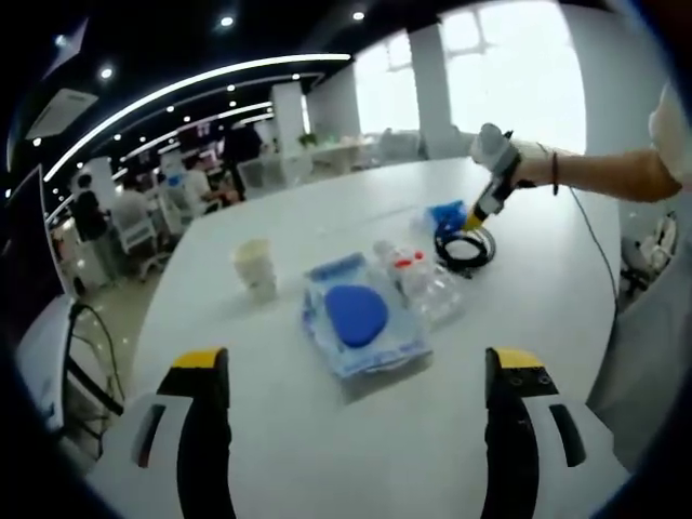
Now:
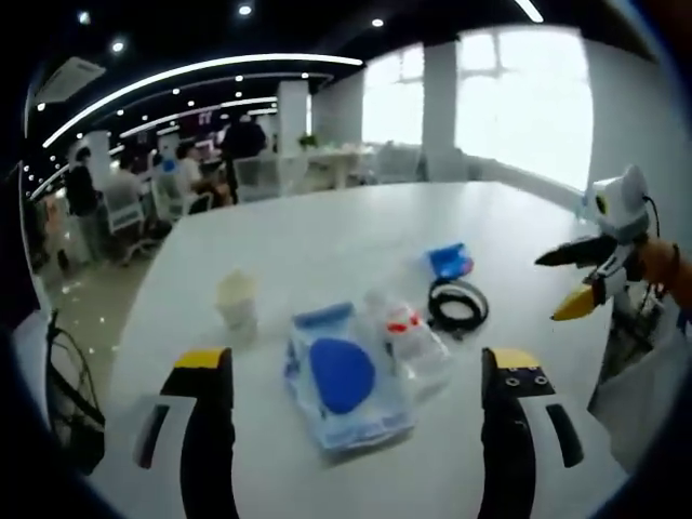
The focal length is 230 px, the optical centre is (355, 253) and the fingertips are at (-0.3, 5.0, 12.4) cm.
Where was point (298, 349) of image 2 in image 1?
[315, 298]
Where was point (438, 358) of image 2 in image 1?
[449, 294]
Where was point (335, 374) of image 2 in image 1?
[350, 315]
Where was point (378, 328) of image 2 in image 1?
[389, 271]
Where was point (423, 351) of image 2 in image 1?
[434, 288]
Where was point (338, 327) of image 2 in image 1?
[351, 275]
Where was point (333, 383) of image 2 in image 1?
[348, 322]
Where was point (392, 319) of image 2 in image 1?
[399, 257]
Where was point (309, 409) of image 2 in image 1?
[327, 346]
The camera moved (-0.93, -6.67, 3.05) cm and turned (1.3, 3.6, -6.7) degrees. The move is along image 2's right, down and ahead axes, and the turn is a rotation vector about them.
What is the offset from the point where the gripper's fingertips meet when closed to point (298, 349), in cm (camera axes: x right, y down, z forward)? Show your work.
Same point in image 1: (315, 298)
Lens distortion: too large to triangulate
Depth ≈ 28.0 cm
Right of the camera ≈ -7.5 cm
Down from the camera ≈ 12.9 cm
Offset = (right, down, depth) − fingertips = (-7.5, 12.9, 28.0) − (-0.3, 5.0, 12.4) = (-7.2, 7.9, 15.6) cm
Is that point where the fingertips would close? no
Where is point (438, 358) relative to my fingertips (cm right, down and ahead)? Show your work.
Same point in image 1: (449, 294)
Lens distortion: too large to triangulate
Depth ≈ 25.3 cm
Right of the camera ≈ 10.5 cm
Down from the camera ≈ 13.2 cm
Offset = (right, down, depth) − fingertips = (10.5, 13.2, 25.3) − (-0.3, 5.0, 12.4) = (10.8, 8.2, 12.9) cm
Is that point where the fingertips would close? no
